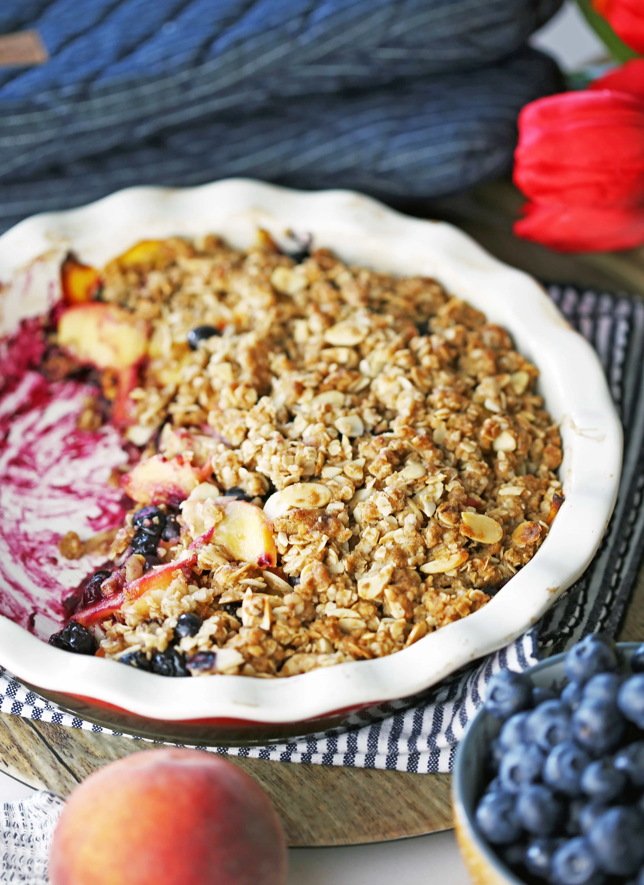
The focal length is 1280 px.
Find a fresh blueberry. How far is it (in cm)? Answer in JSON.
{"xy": [565, 767], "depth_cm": 35.3}
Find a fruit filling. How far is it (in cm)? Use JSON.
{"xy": [293, 459], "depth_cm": 44.9}
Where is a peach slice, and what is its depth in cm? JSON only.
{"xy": [103, 336], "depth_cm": 53.3}
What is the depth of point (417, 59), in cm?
56.3
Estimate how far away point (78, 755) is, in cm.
43.1
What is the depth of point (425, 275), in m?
0.537
